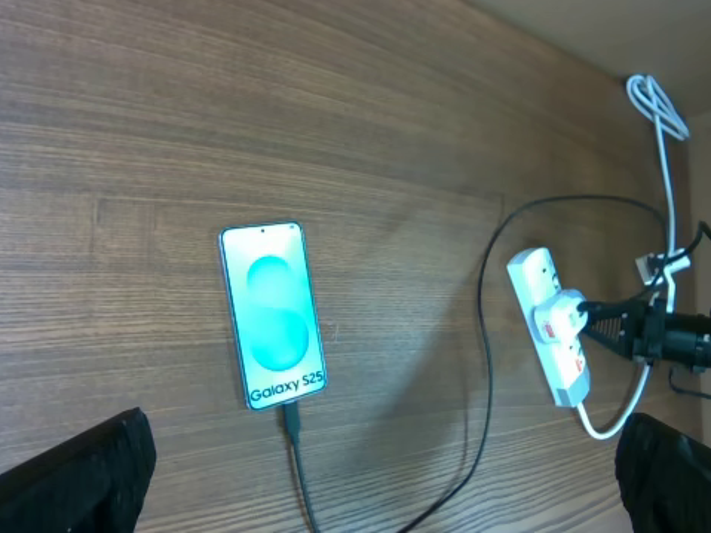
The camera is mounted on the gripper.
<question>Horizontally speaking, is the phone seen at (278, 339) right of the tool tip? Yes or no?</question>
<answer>No.</answer>
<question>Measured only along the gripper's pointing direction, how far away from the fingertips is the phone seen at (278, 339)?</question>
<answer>25.0 cm.</answer>
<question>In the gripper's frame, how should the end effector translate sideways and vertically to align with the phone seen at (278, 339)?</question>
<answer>Left 9.2 cm, down 15.0 cm.</answer>
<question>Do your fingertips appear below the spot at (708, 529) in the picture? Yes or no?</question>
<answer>No.</answer>
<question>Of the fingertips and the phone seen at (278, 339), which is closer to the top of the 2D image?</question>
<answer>The phone seen at (278, 339).</answer>
